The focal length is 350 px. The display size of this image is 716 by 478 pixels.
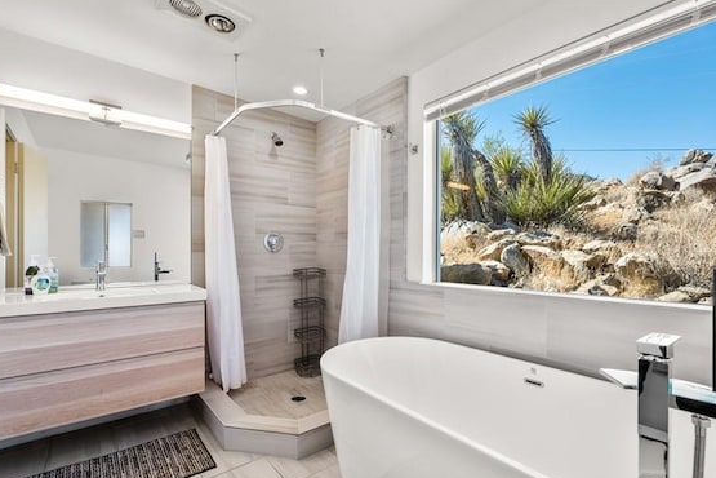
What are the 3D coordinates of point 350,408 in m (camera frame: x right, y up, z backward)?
(-0.03, -0.78, -1.58)

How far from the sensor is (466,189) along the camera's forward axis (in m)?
2.49

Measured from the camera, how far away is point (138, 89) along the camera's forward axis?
2.72 metres

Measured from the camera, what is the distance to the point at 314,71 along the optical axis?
8.64ft

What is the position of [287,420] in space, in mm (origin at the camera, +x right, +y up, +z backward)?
(-435, -1133, -2170)

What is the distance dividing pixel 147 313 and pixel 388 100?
89.9 inches

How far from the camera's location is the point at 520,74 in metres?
1.95

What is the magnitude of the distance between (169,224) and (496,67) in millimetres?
2565

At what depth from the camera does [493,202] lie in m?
2.33

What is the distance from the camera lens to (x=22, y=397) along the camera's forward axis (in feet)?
6.18

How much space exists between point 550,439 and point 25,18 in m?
3.58

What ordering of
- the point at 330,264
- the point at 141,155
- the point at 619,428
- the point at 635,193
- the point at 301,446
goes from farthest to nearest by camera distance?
1. the point at 330,264
2. the point at 141,155
3. the point at 301,446
4. the point at 635,193
5. the point at 619,428

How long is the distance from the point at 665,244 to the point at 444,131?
1.54 m

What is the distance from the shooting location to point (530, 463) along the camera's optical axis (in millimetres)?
1598

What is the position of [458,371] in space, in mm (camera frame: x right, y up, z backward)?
(602, -786, -2013)

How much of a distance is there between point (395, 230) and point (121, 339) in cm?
191

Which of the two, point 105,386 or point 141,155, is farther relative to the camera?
point 141,155

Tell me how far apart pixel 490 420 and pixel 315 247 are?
2268mm

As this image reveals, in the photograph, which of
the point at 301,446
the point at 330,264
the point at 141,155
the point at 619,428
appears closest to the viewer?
the point at 619,428

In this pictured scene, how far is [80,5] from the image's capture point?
2.00 meters

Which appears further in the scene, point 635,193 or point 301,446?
point 301,446

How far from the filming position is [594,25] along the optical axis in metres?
1.65

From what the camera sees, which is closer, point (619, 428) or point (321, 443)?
point (619, 428)
